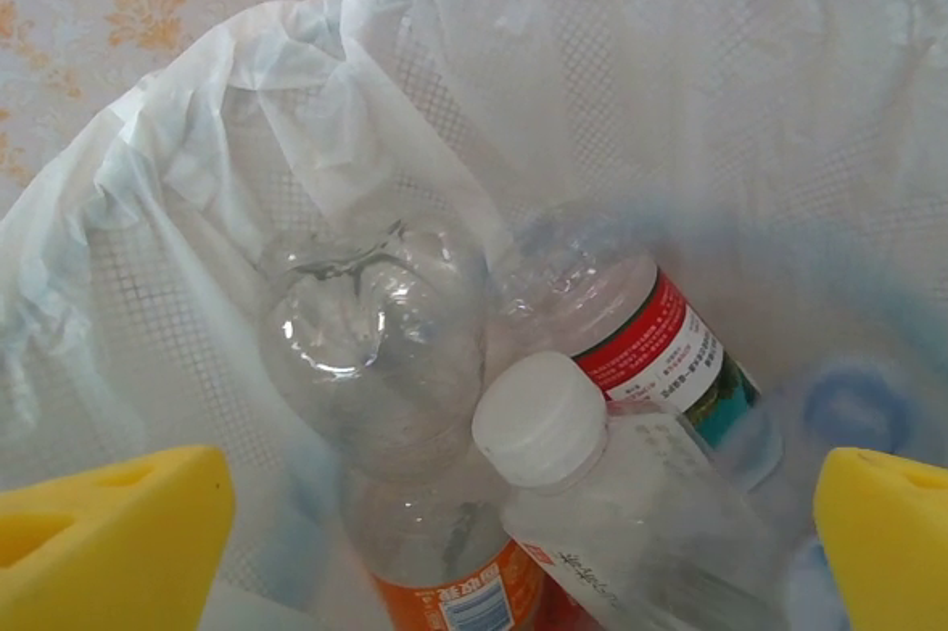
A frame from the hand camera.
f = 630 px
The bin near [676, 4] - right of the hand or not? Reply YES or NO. YES
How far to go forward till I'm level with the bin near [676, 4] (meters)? around 0.114 meters
